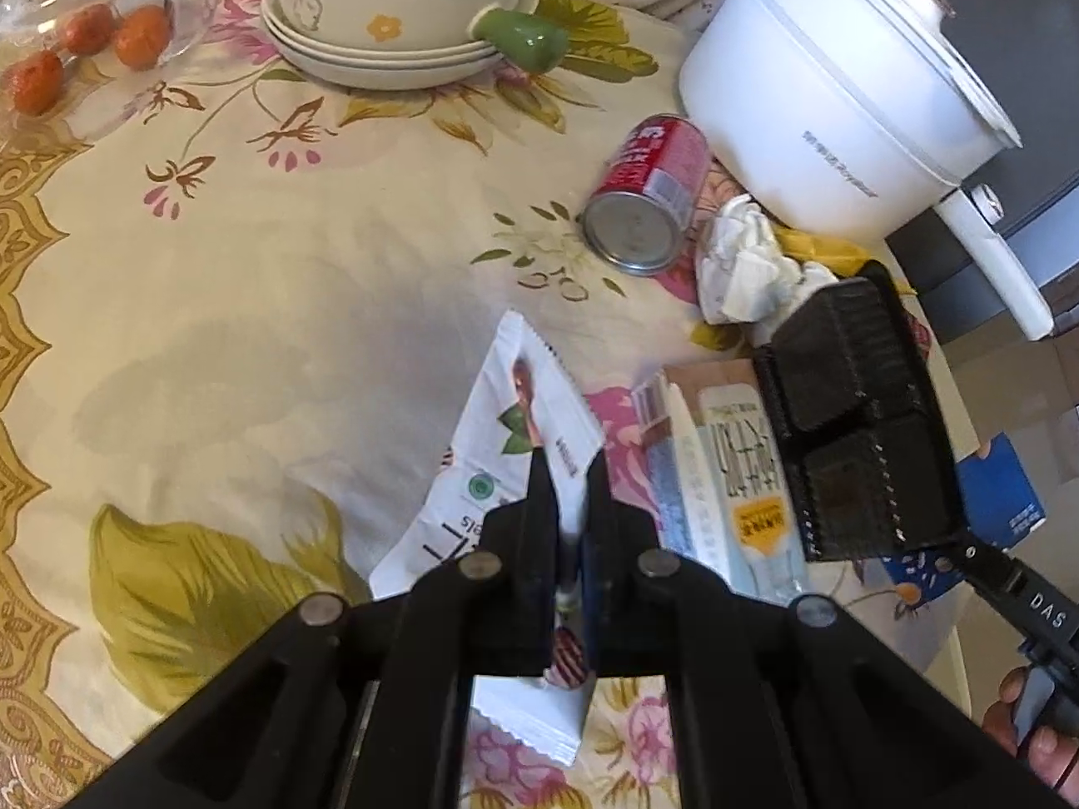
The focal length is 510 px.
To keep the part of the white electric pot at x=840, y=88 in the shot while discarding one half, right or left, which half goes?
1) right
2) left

2

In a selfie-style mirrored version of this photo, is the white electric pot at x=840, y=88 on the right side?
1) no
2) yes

1

